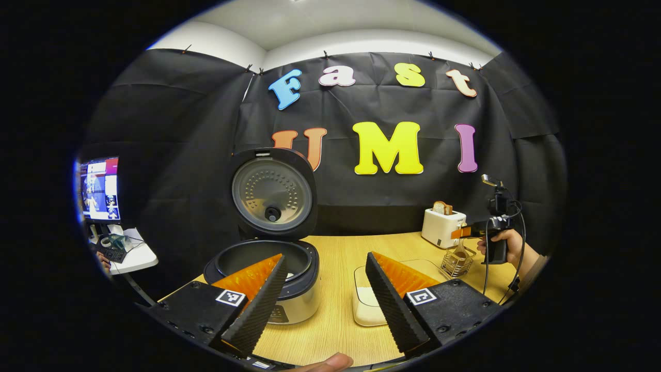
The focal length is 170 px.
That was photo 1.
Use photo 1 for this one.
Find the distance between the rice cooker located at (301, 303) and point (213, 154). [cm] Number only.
93.7
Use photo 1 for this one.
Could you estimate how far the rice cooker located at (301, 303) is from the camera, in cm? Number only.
19.6
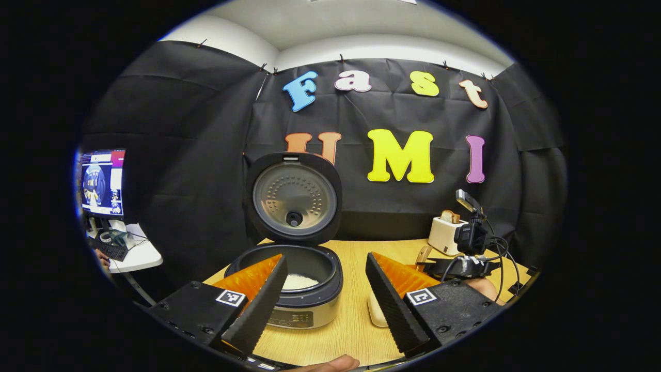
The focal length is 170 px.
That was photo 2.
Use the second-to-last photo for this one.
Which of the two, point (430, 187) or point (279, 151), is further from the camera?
point (430, 187)
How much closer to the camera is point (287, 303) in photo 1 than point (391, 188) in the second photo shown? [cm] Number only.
58.3
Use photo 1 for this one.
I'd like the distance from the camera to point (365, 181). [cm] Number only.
77.5
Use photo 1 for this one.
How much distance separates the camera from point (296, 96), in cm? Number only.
83.2
